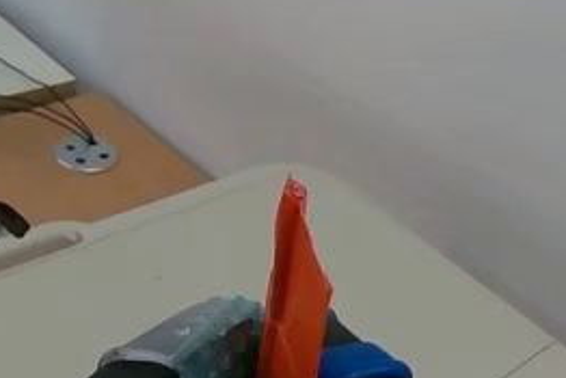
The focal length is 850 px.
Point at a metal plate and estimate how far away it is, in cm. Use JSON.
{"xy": [87, 156], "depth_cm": 103.9}
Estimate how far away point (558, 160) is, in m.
0.723
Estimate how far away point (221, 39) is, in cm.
95.4
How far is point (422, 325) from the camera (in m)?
0.606
